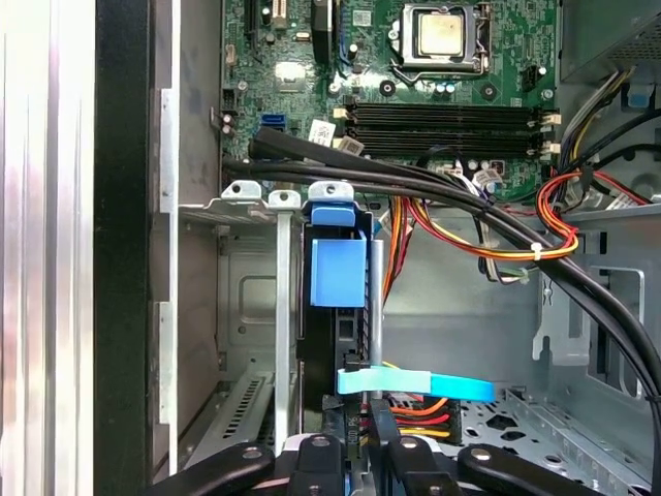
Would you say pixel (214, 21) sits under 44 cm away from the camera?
yes
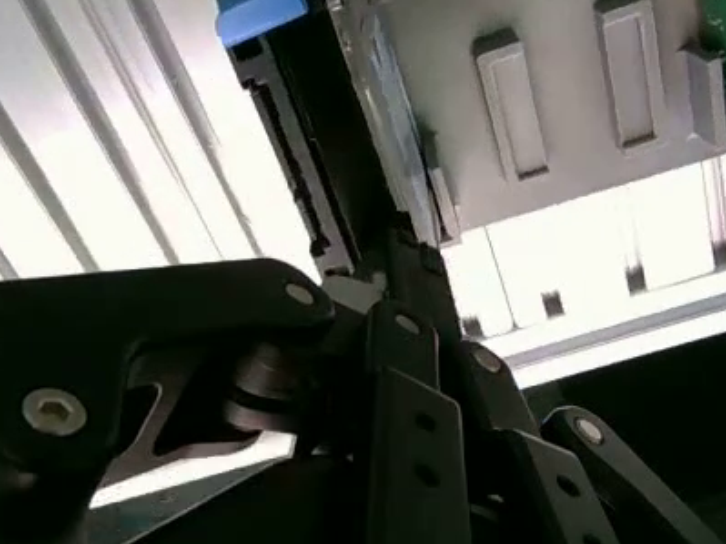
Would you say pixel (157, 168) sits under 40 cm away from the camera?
yes
